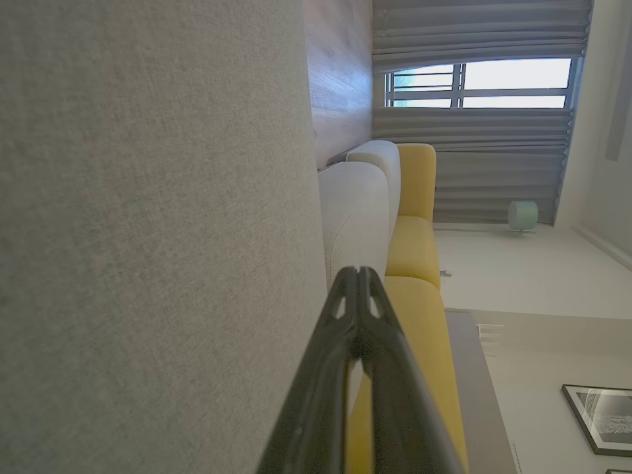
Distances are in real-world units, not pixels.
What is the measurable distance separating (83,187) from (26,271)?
0.03m

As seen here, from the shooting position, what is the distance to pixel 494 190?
3.36m

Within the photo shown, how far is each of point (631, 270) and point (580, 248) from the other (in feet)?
1.70

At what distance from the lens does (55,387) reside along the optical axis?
0.11m

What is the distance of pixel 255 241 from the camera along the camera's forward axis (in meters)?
0.22

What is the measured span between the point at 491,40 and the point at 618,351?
290.8 cm

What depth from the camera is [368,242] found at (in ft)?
2.97

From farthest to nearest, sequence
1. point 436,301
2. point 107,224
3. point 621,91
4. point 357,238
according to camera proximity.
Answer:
point 621,91 → point 436,301 → point 357,238 → point 107,224

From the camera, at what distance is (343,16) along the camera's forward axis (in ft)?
6.56

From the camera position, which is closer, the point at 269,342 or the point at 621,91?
the point at 269,342

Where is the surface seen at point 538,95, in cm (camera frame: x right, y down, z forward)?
(231.9, -149.6, 311.7)

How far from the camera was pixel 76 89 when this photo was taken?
113mm

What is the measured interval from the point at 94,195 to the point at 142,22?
7.4cm

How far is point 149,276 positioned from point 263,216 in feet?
0.33

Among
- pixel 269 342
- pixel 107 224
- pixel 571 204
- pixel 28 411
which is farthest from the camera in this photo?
pixel 571 204

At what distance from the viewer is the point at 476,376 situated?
1378 mm

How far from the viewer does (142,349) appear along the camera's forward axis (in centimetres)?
13.7

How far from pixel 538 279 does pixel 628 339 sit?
651 millimetres

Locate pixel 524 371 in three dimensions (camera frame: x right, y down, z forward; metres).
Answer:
(1.213, 0.788, 1.700)

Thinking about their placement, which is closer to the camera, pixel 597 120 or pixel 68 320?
pixel 68 320

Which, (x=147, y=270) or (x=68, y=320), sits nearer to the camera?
(x=68, y=320)

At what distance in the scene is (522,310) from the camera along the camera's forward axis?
1821mm

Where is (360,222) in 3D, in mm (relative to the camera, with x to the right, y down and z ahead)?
(117, -39, 838)
